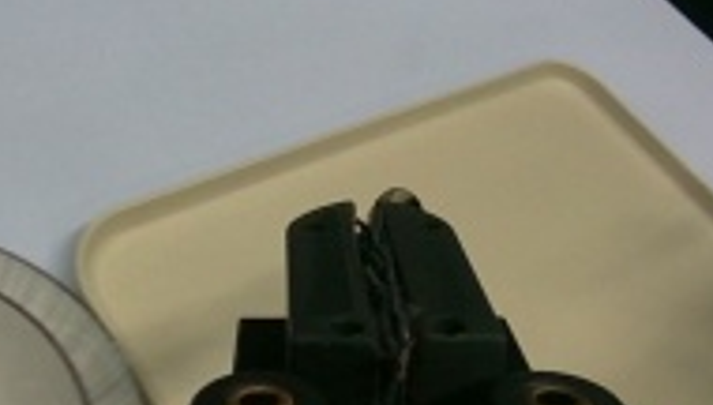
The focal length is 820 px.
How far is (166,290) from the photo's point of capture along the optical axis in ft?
1.10

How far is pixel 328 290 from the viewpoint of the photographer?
91 mm

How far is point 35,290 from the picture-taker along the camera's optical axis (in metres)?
0.28

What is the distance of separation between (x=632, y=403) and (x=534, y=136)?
176mm

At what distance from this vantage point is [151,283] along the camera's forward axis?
33.4cm

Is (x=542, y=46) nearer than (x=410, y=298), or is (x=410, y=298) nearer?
(x=410, y=298)

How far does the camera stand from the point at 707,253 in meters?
0.50

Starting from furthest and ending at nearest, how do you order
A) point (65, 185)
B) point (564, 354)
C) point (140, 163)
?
point (564, 354)
point (140, 163)
point (65, 185)

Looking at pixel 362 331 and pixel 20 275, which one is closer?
pixel 362 331

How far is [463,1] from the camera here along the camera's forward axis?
58.1 cm

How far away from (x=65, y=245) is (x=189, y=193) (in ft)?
0.20

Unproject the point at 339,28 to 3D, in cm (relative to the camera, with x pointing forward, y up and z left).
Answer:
(50.5, 10.6, 1.2)

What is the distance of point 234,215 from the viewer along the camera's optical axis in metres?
0.38

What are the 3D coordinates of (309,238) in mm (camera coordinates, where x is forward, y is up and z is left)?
(106, -5, 6)

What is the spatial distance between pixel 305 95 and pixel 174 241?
0.445 feet

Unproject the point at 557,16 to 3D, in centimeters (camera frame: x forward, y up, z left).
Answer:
(61.8, 13.5, -14.5)

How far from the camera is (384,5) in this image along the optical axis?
54.0 centimetres

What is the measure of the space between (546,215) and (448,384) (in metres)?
0.40

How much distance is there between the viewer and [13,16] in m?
0.40

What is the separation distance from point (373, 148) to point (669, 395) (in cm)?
19.5

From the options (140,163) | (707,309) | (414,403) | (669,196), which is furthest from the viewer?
(669,196)

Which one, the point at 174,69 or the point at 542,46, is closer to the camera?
the point at 174,69

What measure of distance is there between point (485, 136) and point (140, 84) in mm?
202
